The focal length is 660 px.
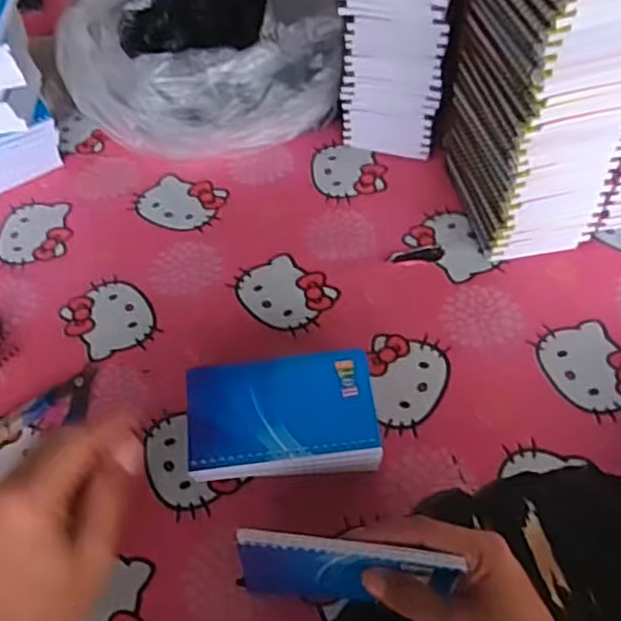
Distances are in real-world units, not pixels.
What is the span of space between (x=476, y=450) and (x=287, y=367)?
15.3 cm

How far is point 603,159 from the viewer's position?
53.7 centimetres

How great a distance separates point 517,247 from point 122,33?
19.15 inches

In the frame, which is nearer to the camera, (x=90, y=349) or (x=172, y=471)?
(x=172, y=471)

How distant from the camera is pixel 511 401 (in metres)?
0.520

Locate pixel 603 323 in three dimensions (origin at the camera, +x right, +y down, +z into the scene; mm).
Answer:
(243, 11, 561)

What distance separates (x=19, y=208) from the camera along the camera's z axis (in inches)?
26.62

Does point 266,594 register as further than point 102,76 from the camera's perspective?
No

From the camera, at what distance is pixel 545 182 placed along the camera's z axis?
0.538 metres

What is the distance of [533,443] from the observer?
50.0 centimetres

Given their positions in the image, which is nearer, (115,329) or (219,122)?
(115,329)

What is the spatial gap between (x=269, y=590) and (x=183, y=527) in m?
0.077

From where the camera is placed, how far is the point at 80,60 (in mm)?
704

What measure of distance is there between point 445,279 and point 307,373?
0.180 metres

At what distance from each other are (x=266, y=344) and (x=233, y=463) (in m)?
0.142

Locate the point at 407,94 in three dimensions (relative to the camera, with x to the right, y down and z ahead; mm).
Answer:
(90, -203, 629)

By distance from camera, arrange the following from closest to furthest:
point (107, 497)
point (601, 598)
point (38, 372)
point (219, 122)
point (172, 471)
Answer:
1. point (107, 497)
2. point (601, 598)
3. point (172, 471)
4. point (38, 372)
5. point (219, 122)

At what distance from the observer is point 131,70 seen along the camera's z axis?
0.693 meters

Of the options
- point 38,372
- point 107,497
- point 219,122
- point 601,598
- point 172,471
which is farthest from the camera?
point 219,122

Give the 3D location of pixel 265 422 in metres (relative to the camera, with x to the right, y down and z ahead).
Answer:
(-0.032, 0.077, 0.457)

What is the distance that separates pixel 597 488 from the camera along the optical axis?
48.3 cm

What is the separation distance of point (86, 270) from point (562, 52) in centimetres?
43.8

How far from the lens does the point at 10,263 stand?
0.631m
